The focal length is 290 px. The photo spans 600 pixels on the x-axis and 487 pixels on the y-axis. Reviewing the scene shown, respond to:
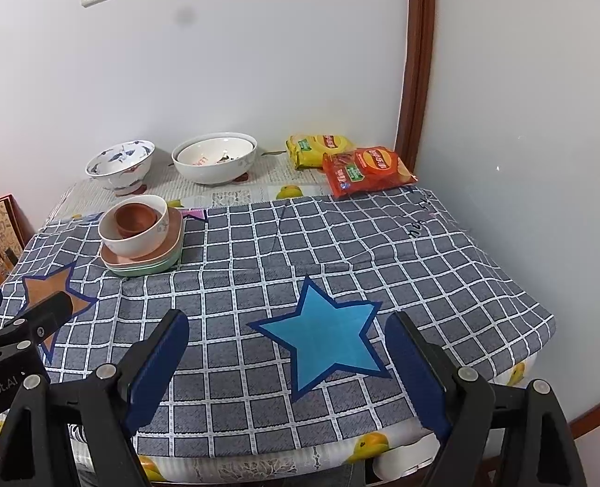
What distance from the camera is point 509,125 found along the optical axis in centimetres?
42.7

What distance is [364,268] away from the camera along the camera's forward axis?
1.399ft

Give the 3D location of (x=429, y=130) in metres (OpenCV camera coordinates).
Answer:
(0.366, -0.313, 0.701)

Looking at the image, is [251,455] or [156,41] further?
[156,41]

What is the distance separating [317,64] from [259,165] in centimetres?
30.6

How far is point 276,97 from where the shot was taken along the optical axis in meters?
0.66

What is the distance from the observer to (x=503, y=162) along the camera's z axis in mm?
471

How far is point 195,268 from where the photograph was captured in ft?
1.37

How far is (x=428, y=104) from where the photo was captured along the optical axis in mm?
674

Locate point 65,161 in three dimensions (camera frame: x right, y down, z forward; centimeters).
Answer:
(-66.7, -23.3, 59.3)

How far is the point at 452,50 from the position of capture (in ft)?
1.68

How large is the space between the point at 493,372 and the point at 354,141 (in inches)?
27.25

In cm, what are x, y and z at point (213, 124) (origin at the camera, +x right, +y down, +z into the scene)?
(-22.1, -30.6, 66.7)

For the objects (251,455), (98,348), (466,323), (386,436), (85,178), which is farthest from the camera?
(85,178)

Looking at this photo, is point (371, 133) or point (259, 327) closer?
point (259, 327)

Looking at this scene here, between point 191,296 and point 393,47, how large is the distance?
0.78 metres

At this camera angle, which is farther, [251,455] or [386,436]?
[386,436]

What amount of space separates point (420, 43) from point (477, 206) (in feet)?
1.49

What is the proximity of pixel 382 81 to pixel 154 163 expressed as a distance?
2.187ft

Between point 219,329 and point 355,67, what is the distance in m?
0.69

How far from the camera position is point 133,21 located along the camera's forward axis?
0.44m

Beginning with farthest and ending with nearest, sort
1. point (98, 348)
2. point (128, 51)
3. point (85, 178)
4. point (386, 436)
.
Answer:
point (85, 178) → point (128, 51) → point (98, 348) → point (386, 436)

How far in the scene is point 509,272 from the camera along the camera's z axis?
19.49 inches
